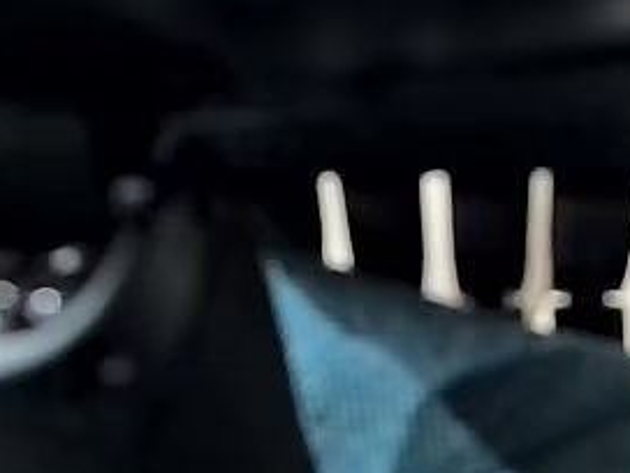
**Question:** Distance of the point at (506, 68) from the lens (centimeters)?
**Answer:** 6.7 cm

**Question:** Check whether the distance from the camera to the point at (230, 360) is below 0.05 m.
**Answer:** no

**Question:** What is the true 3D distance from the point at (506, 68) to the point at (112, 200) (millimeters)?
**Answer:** 40 mm

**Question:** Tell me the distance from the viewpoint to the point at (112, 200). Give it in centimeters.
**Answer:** 7.3 cm

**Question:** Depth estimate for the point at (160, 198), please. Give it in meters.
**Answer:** 0.073 m

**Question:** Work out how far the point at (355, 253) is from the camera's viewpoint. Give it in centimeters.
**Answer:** 13.0 cm

